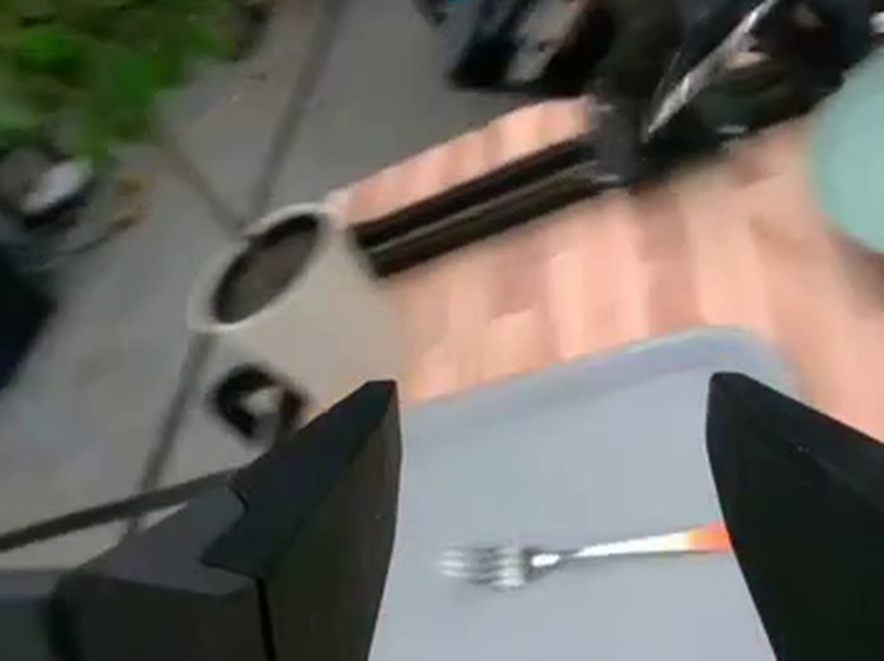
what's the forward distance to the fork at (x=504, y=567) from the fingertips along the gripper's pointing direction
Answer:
317 millimetres
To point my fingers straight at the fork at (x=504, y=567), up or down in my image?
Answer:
down
